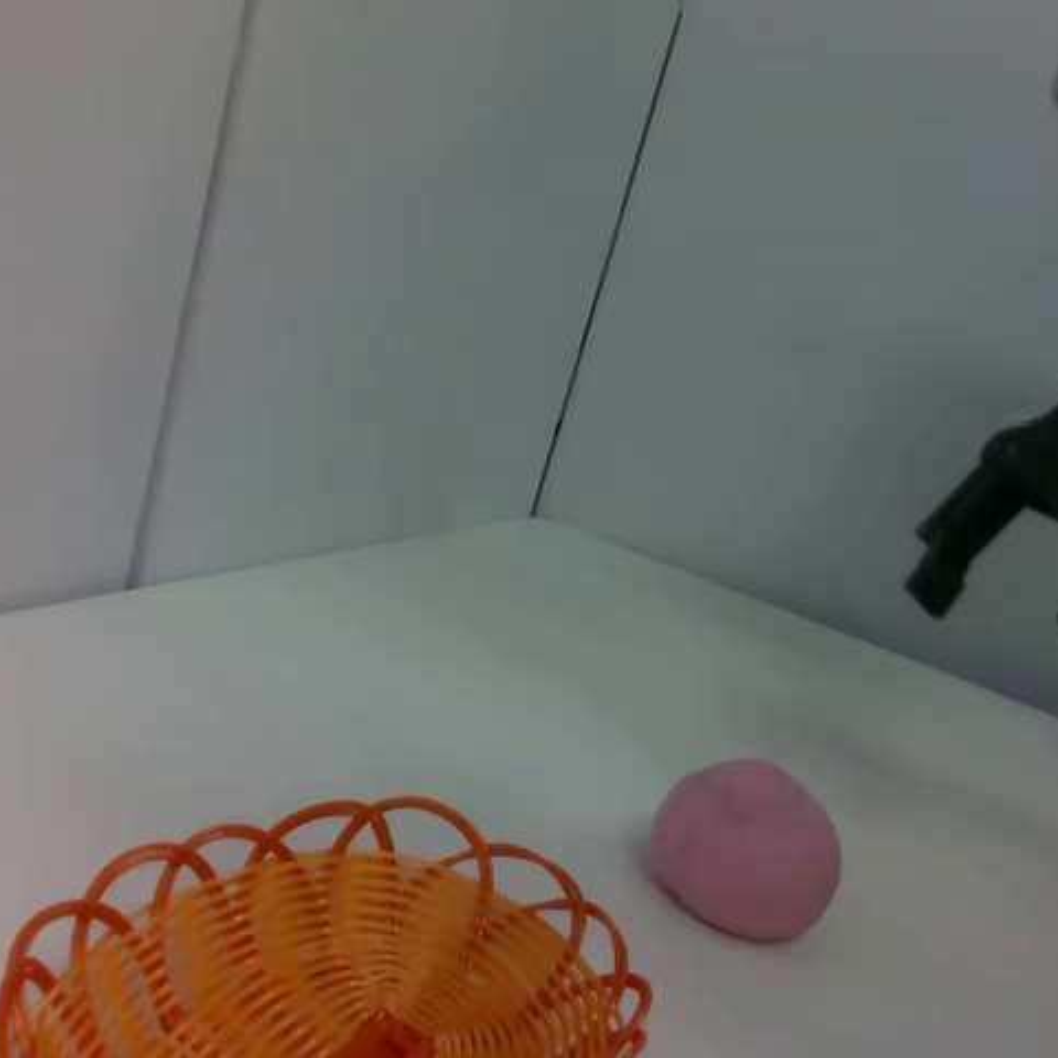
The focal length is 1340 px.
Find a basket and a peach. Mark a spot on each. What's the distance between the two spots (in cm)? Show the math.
Basket: at (322, 966), depth ≈ 35.6 cm
Peach: at (748, 847), depth ≈ 44.5 cm
Offset in the image plane ≈ 13.2 cm
Depth offset = 44.5 - 35.6 = 8.9 cm
Straight-line distance = √(offset in the image plane² + depth offset²) = √(13.2² + 8.9²) = 15.9 cm
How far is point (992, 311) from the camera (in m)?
0.819
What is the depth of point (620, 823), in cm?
51.7
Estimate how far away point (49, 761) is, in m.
0.454
